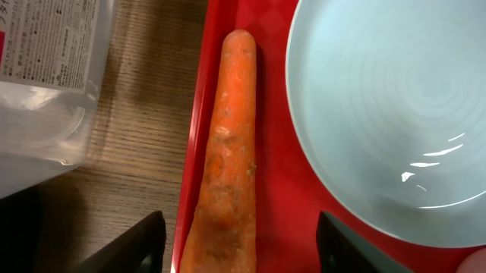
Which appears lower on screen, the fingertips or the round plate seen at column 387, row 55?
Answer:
The fingertips
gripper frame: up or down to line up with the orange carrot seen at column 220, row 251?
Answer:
Down
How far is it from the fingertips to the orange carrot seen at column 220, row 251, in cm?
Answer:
2.8 centimetres
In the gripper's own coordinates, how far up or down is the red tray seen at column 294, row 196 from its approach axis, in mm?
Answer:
25 millimetres down
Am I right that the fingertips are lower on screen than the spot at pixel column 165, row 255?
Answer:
No
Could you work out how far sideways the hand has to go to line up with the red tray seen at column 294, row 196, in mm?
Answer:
31 millimetres to the right
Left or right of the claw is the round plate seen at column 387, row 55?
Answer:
Right
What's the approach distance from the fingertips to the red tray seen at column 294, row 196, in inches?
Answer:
1.8 inches
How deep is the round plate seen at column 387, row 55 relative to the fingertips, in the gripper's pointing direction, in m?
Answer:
0.079 metres
